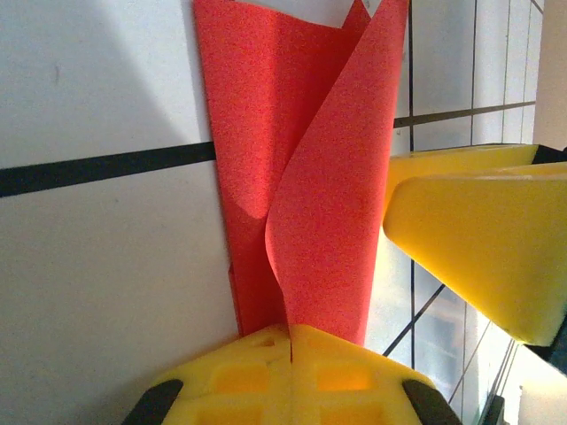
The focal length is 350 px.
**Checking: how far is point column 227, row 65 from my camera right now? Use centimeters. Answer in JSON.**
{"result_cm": 7.5}

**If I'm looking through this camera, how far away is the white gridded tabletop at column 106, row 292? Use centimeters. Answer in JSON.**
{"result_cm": 6.2}

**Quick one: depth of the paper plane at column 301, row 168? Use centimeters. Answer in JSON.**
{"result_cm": 9.1}

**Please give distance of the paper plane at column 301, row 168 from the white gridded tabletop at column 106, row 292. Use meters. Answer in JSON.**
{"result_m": 0.053}

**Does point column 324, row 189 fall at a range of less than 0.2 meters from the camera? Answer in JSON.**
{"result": true}

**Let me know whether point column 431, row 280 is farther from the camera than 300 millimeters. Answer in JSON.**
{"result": false}

